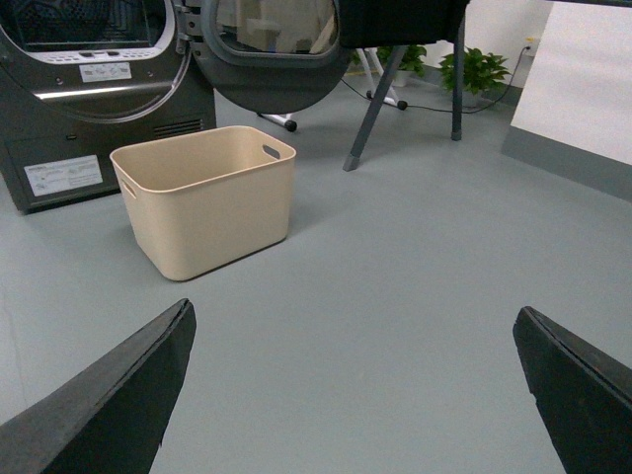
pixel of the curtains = not in this picture
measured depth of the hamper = 33.3 in
